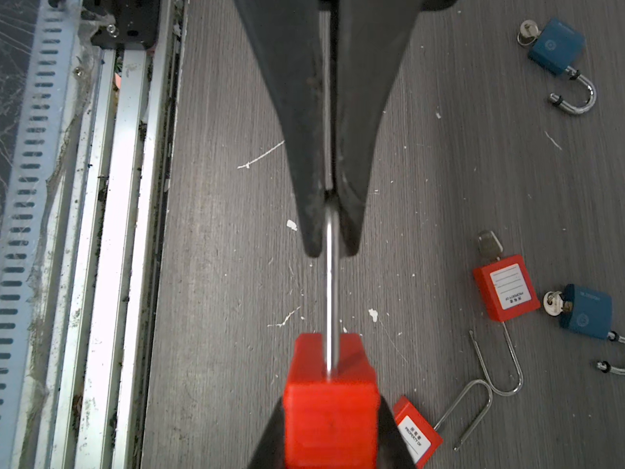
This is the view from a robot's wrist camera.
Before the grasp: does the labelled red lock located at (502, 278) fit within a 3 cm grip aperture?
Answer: Nope.
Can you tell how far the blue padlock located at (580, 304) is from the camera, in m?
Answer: Approximately 0.285 m.
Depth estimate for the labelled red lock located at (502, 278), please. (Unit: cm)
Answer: Approximately 28.1 cm.
